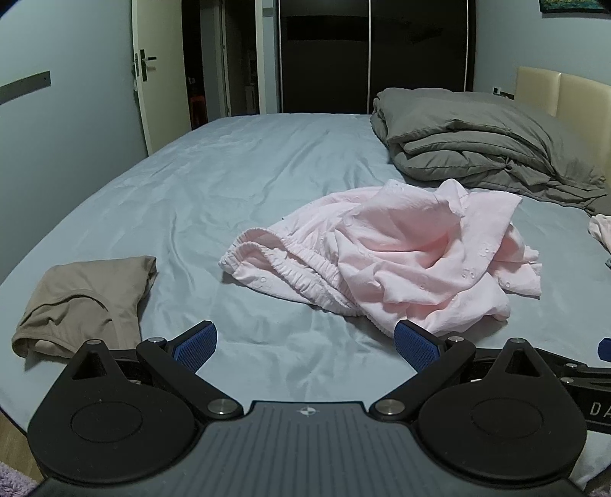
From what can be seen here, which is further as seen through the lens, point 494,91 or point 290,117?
point 494,91

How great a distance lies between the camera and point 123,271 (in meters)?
0.319

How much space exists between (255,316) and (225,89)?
12.056 ft

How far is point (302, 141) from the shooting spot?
920mm

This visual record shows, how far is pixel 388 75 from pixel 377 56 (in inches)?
7.69

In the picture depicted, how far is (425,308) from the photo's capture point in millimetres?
270

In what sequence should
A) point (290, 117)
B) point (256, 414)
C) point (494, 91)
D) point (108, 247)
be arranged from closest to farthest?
point (256, 414) < point (108, 247) < point (290, 117) < point (494, 91)

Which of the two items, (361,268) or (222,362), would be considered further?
(361,268)

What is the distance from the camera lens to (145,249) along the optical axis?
0.420m

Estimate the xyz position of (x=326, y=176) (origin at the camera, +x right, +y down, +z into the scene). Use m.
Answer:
(0.044, -0.185, 0.642)

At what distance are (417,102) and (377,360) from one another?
0.781m

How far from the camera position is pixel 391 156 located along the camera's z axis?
0.766m

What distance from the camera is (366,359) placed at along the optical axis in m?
0.267

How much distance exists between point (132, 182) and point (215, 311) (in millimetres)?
613

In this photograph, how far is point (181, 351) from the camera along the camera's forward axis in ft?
0.335

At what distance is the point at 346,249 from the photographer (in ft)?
1.005

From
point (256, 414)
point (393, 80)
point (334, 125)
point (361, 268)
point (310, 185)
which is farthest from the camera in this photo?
point (393, 80)

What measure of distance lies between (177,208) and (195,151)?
1.508ft

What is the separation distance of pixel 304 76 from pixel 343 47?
1.411 ft

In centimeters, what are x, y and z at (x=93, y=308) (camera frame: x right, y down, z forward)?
(-26.1, 6.4, 27.3)

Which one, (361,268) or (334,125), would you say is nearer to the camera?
(361,268)

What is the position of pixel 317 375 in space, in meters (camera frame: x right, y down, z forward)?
(0.010, 0.114, 0.256)

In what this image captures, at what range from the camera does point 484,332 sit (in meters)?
0.284
